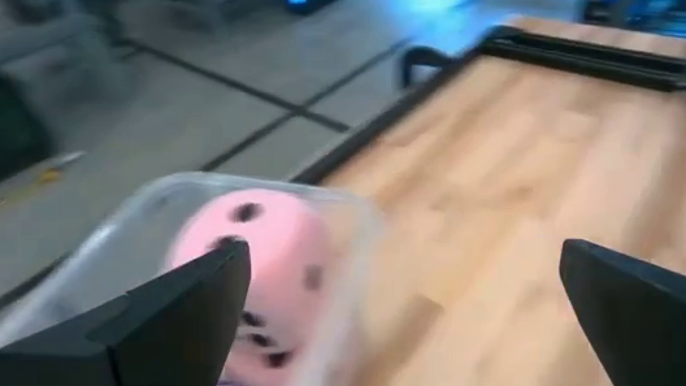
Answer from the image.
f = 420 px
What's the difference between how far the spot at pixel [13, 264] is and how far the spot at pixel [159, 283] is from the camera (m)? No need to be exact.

1.8

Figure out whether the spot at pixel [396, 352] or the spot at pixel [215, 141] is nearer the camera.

spot at pixel [396, 352]

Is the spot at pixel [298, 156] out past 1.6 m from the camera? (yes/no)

Yes.

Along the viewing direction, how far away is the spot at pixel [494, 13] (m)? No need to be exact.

3.2

